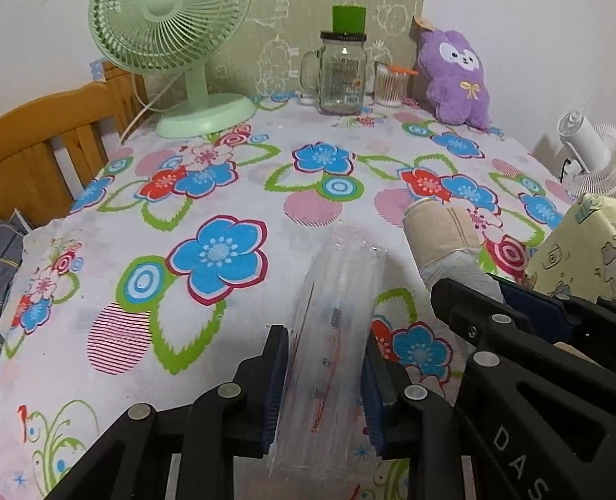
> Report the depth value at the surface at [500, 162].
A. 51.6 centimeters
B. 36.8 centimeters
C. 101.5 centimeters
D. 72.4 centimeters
B. 36.8 centimeters
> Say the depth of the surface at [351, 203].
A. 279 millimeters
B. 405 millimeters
A. 279 millimeters
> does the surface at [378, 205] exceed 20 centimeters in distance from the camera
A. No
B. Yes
B. Yes
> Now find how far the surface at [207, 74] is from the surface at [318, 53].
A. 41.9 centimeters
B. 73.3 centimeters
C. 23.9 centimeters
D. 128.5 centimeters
C. 23.9 centimeters
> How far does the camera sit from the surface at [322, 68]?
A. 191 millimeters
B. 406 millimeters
B. 406 millimeters
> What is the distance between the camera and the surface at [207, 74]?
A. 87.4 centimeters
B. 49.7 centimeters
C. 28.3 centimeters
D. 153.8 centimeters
B. 49.7 centimeters
